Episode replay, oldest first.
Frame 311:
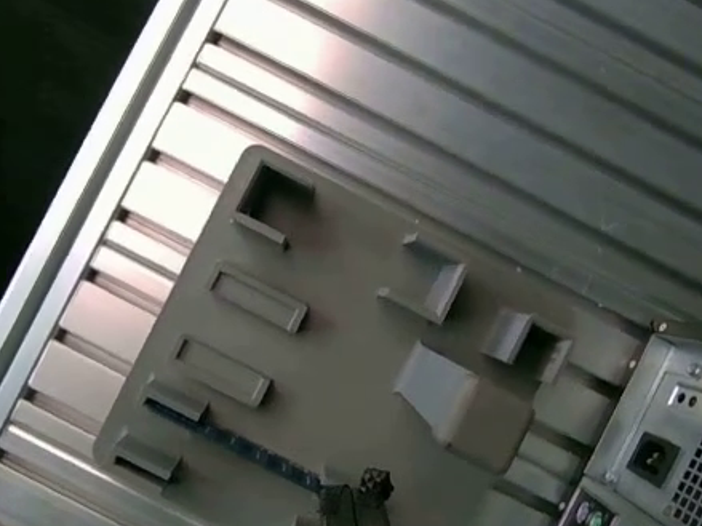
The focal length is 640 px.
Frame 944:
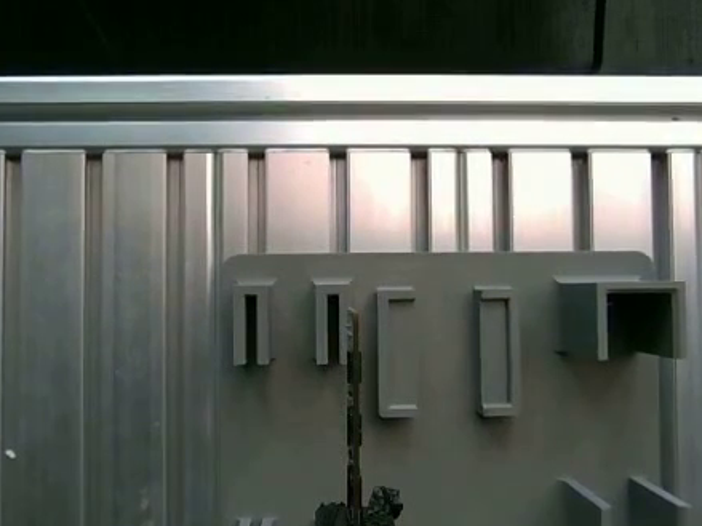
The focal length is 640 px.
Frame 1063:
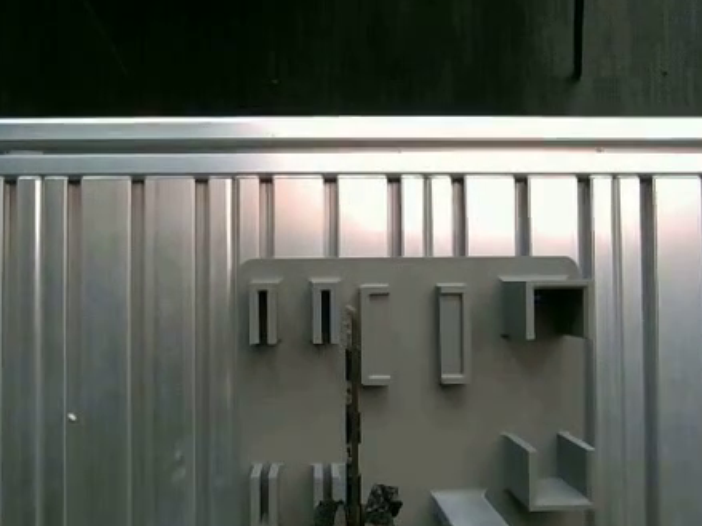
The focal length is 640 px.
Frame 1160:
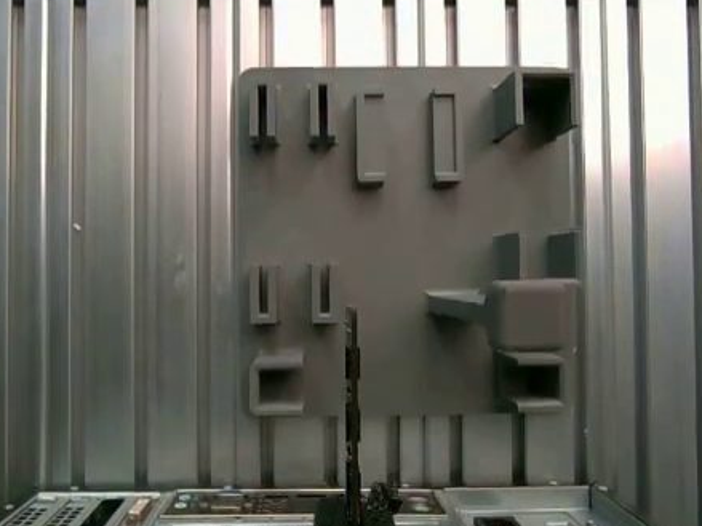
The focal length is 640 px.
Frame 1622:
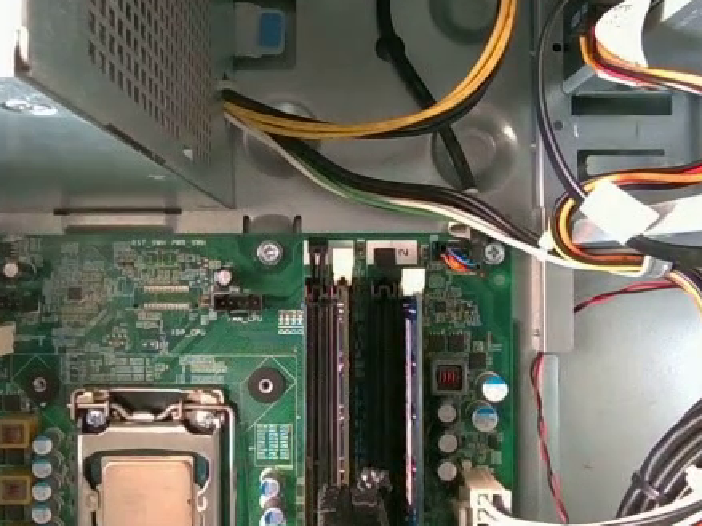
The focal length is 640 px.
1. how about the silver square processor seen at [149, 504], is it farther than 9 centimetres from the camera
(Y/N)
Y
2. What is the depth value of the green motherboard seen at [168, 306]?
20.5 centimetres
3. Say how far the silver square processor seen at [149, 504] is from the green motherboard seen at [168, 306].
6.4 centimetres
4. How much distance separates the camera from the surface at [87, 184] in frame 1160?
38.7 centimetres
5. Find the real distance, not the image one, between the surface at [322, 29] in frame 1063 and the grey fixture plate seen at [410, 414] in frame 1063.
99.7 centimetres
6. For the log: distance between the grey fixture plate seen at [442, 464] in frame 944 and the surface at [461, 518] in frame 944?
2.7 centimetres
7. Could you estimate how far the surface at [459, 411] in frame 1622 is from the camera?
20.3 centimetres
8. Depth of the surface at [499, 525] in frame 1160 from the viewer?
36.7 centimetres
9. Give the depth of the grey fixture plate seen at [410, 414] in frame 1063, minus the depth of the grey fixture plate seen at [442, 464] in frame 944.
8.4 centimetres
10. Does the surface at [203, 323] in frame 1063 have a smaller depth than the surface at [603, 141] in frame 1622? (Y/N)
N
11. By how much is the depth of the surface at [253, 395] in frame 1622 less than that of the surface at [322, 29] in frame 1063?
101.3 centimetres
